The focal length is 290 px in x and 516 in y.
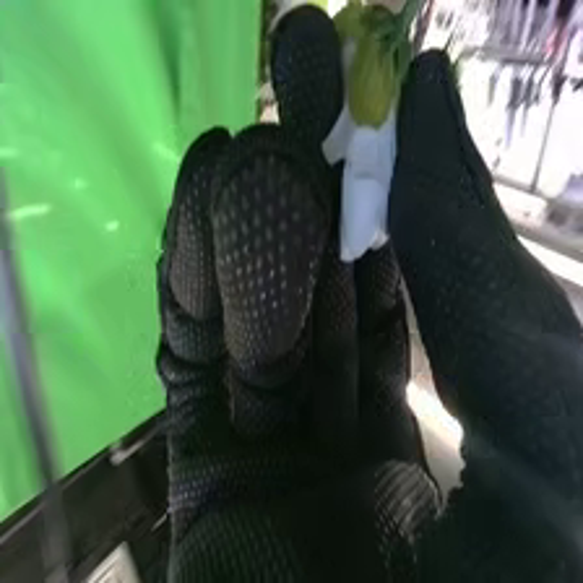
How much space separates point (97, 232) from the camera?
0.983m

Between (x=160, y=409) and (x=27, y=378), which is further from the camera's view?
(x=160, y=409)

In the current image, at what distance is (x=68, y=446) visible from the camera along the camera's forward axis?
105.4 cm

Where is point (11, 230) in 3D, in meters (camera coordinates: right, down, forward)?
(-0.795, -0.094, 0.820)

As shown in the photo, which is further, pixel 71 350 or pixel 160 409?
pixel 160 409

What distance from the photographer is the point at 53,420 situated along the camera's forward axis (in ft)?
3.271

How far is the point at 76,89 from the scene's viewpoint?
867 millimetres

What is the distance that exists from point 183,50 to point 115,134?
288 millimetres

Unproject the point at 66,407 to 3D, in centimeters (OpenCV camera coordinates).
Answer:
(-80.0, 23.2, 102.1)

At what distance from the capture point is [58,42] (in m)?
0.818

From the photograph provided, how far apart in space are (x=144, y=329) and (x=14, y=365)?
0.385 m

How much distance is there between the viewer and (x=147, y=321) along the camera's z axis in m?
1.176

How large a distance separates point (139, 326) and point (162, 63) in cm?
56.6

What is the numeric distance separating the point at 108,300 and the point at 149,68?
483 millimetres

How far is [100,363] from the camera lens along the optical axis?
107.8 centimetres

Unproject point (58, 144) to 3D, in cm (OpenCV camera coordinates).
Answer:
(-69.6, -24.1, 85.9)

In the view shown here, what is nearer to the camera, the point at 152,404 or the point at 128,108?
the point at 128,108

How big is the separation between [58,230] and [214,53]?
0.636 meters

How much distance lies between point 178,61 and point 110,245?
44.0cm

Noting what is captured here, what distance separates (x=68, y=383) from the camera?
1.010 meters

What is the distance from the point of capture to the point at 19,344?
88.4 centimetres
